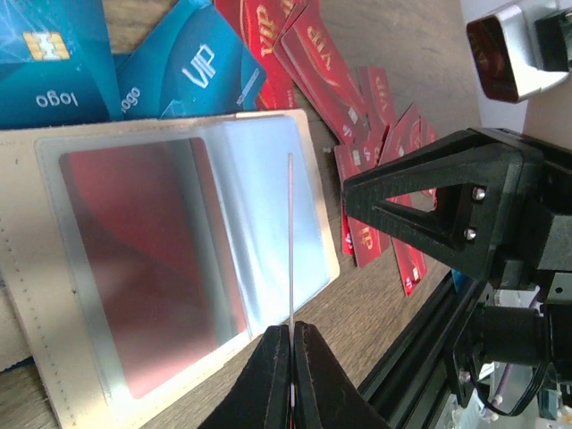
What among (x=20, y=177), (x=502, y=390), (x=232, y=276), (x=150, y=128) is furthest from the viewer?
(x=502, y=390)

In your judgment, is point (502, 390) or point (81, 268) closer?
point (81, 268)

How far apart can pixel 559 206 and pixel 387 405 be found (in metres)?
0.195

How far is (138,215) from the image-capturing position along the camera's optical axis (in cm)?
12.2

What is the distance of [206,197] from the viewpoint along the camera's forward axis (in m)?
0.143

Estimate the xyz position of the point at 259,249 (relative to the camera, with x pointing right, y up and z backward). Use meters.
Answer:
(-0.014, -0.015, -0.164)

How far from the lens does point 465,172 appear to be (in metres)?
0.163

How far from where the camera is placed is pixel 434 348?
0.330 meters

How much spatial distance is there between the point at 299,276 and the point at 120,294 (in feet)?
0.298

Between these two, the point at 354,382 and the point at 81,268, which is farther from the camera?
the point at 354,382

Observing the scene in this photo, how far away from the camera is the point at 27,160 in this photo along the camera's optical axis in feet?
0.324

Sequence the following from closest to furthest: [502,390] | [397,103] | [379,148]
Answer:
[379,148], [397,103], [502,390]

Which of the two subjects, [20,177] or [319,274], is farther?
[319,274]

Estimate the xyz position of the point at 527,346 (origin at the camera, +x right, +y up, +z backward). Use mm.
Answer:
(246, -133, -358)

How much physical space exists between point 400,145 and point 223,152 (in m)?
0.213

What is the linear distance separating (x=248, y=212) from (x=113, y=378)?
0.082 meters

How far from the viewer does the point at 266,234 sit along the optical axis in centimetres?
16.8

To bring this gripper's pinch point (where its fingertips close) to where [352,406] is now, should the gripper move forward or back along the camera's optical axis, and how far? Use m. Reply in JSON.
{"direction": "back", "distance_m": 0.041}

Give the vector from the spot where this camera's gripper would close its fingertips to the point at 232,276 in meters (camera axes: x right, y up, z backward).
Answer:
(-0.025, 0.009, -0.056)

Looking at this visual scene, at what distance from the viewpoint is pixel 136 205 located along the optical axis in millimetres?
121

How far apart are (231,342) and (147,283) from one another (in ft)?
0.157

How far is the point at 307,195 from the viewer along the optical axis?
197mm

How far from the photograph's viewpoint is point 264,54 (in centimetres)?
19.3

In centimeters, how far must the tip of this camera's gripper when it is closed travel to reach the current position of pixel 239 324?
6.4

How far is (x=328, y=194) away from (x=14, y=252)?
0.555ft

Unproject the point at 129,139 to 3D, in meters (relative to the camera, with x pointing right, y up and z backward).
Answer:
(-0.056, 0.027, -0.121)

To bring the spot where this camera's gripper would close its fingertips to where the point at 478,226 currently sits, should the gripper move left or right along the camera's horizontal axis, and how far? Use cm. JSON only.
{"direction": "right", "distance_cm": 9.1}
